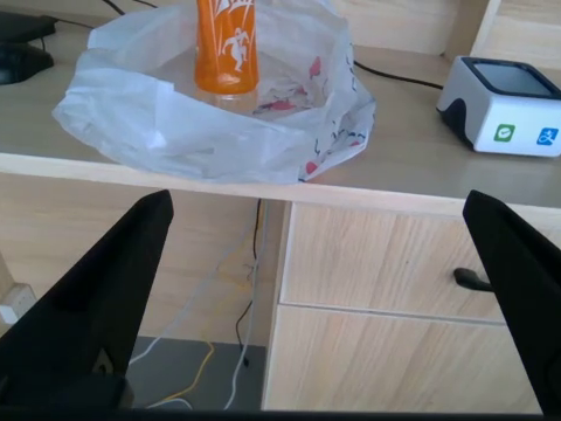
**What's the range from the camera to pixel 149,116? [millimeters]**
186 millimeters

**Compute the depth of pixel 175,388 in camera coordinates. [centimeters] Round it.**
105 centimeters

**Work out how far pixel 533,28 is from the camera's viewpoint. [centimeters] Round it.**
67 centimeters

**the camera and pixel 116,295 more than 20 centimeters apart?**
nope

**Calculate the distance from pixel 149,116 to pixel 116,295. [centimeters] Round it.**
12 centimeters

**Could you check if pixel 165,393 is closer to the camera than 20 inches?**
nope

